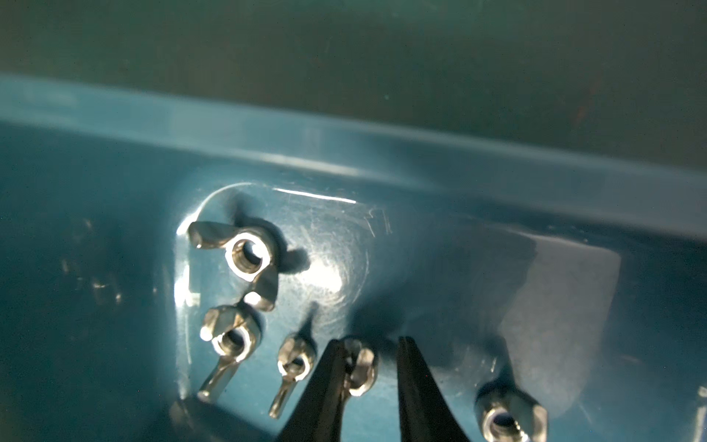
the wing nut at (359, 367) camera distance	9.1 centimeters
